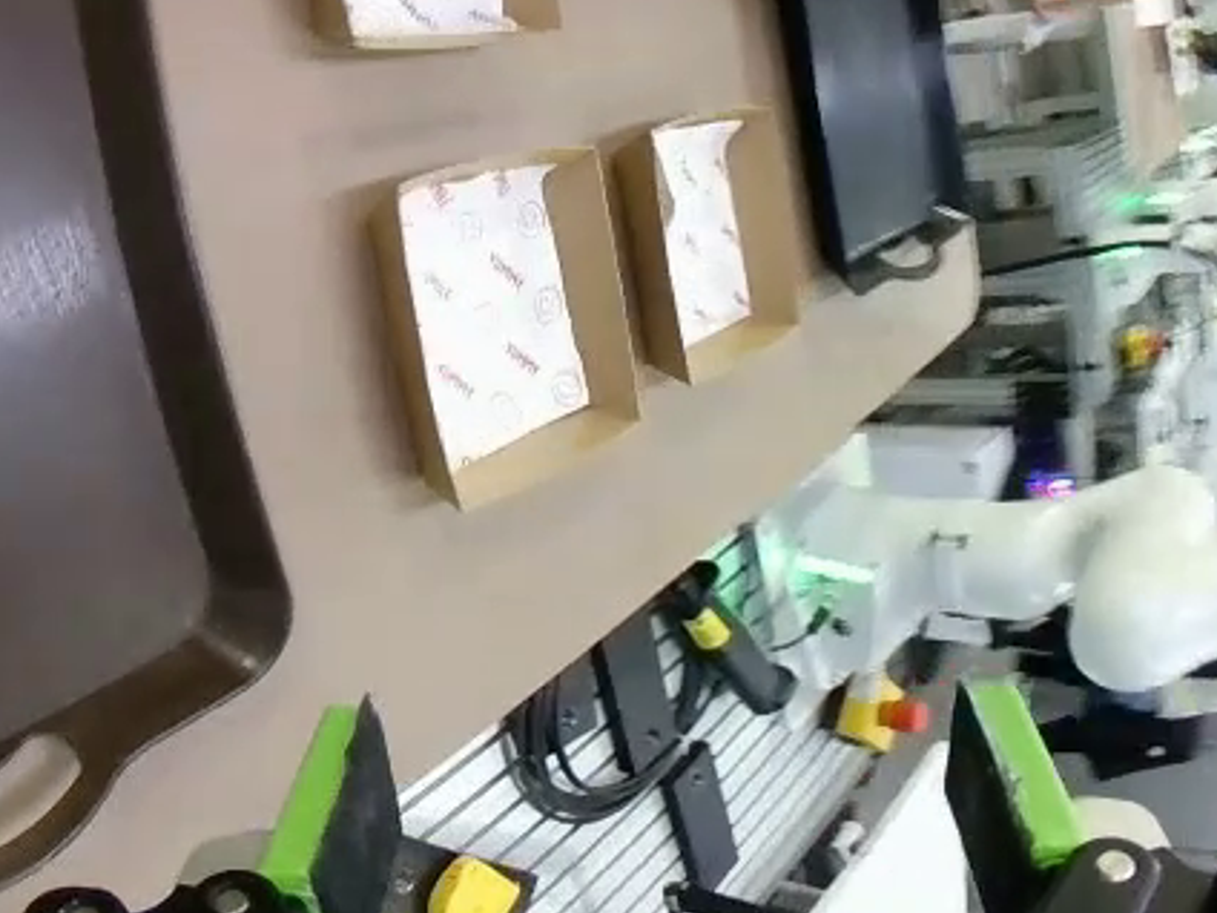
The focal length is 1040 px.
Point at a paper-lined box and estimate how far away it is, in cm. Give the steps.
Position in the image: (704, 179)
Edge pixels: (694, 119), (733, 365)
Span in the image = sqrt((733 - 694)^2 + (365 - 119)^2) = 249 px
Real span ≈ 15.3 cm
Distance = focal length * real span / span in the image = 1040 * 15.3 / 249 = 63.9 cm
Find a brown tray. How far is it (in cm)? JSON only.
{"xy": [10, 544], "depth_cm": 29.9}
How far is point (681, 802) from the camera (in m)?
0.856
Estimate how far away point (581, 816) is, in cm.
74.9
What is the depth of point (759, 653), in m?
0.891
